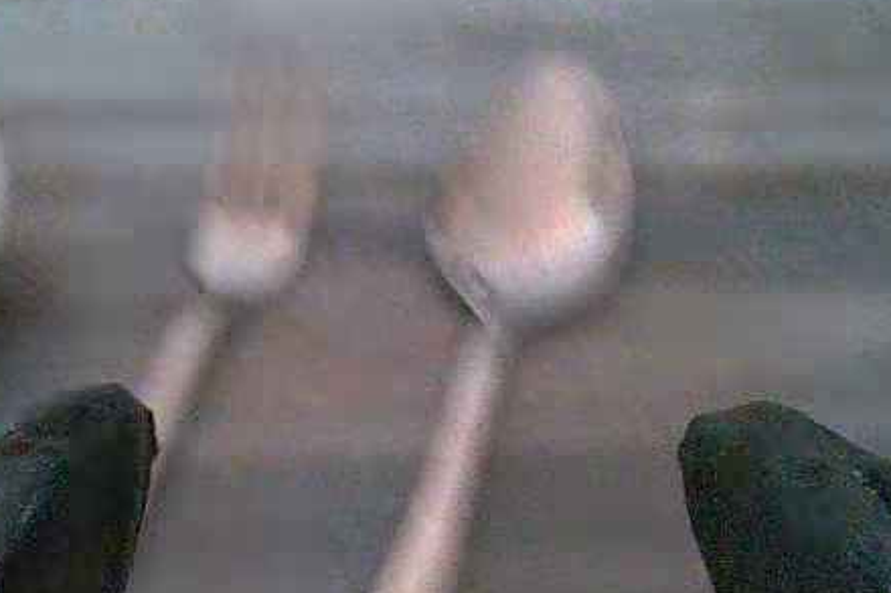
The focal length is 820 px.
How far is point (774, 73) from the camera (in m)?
0.202
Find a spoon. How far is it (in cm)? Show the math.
Location: (250, 239)
Endpoints: (187, 255), (291, 284)
Apparent size = √((291 − 187)² + (284 − 255)²) = 108 px
Actual size ≈ 2.3 cm
Distance from the camera = focal length × actual size / apparent size = 820 × 2.3 / 108 = 17.5 cm
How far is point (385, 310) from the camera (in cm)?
15.7
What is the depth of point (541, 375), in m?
0.145
